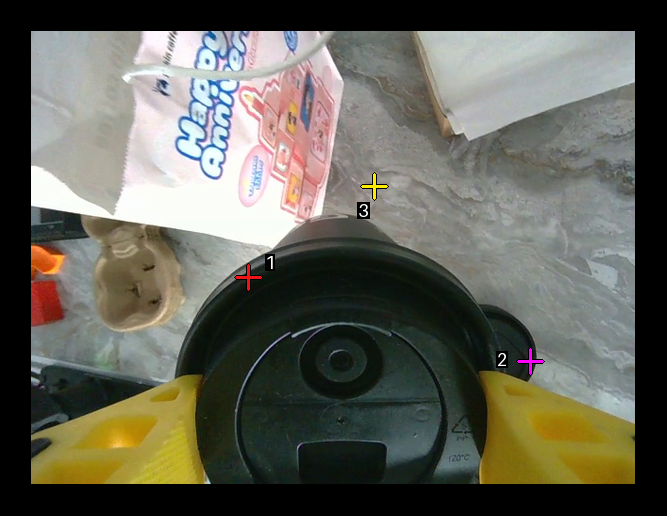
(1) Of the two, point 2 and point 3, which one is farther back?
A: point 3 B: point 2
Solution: A
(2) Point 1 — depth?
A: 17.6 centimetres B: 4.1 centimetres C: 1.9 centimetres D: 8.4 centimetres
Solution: D
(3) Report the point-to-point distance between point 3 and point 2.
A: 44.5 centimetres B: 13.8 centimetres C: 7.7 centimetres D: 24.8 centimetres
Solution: D
